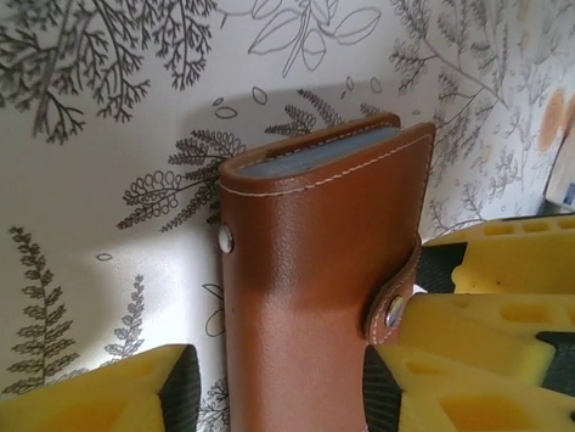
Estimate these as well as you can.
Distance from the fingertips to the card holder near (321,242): 29 mm.
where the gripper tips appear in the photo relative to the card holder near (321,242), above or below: Below.
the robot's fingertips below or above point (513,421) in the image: Above.
